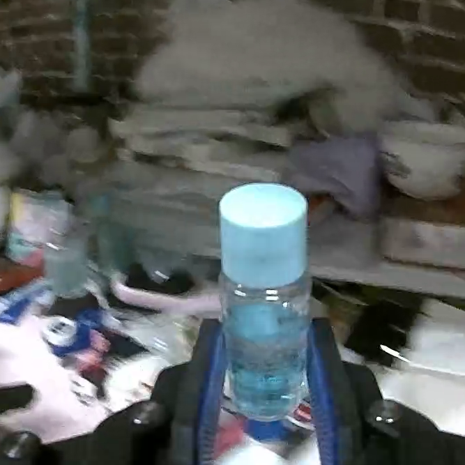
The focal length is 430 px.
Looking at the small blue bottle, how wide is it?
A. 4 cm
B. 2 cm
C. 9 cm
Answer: B
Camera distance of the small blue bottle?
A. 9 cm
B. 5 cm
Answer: A
